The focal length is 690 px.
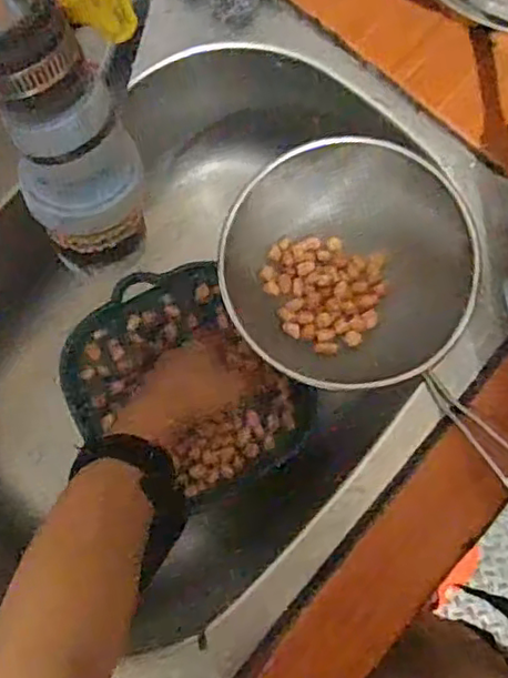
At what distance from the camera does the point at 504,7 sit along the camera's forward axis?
0.45 meters

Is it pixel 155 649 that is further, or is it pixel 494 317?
pixel 494 317

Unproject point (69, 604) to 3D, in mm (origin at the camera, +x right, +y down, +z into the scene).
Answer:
(-87, 124, 329)

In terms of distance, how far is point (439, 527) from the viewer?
0.46 metres

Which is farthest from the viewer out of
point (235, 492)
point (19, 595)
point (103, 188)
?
point (235, 492)

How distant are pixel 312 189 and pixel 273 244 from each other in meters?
0.05

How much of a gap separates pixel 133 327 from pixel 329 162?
20.7 cm

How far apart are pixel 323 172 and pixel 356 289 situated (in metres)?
0.09

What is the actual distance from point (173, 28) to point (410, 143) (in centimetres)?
19.5

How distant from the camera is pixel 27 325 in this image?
1.959ft

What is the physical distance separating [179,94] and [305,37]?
0.13m

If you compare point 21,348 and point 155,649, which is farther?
point 21,348

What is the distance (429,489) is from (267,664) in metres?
0.15

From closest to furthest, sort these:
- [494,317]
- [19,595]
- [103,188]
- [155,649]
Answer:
[103,188]
[19,595]
[155,649]
[494,317]

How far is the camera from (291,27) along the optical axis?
0.50 meters

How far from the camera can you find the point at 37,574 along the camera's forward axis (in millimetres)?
335

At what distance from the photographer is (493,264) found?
486 mm

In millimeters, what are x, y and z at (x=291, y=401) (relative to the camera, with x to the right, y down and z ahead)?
(29, 49, 563)

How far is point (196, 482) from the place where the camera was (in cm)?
55.1

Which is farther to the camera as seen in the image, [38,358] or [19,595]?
[38,358]

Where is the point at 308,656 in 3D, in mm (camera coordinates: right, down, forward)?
(33, 196, 445)

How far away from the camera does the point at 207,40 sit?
0.50 m

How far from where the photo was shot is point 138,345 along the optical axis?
1.868 feet
